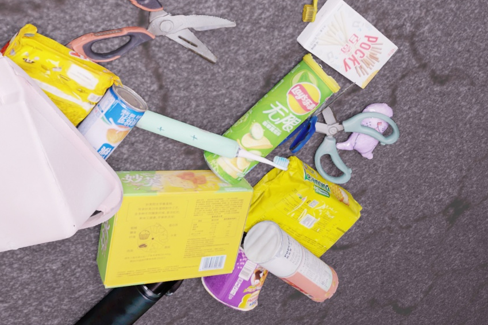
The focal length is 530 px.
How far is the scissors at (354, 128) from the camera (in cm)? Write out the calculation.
Edges: (316, 131), (399, 131)
Actual size across the view ~ 13.9 cm
Size in the image = 399 - 316 = 83 px
Distance from the camera = focal length * actual size / size in the image = 530 * 13.9 / 83 = 88.8 cm
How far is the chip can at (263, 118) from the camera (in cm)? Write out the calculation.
Edges: (213, 172), (323, 70)
Actual size across the view ~ 22.1 cm
Size in the image = sqrt((323 - 213)**2 + (172 - 70)**2) = 150 px
Distance from the camera = focal length * actual size / size in the image = 530 * 22.1 / 150 = 78.1 cm
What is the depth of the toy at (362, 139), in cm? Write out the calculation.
Edges: (386, 103), (361, 154)
Actual size across the view ~ 9.9 cm
Size in the image = sqrt((386 - 361)**2 + (154 - 103)**2) = 57 px
Distance from the camera = focal length * actual size / size in the image = 530 * 9.9 / 57 = 92.1 cm
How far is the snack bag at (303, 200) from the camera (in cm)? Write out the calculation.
Edges: (256, 183), (338, 239)
Actual size across the view ~ 17.9 cm
Size in the image = sqrt((338 - 256)**2 + (239 - 183)**2) = 99 px
Distance from the camera = focal length * actual size / size in the image = 530 * 17.9 / 99 = 95.8 cm
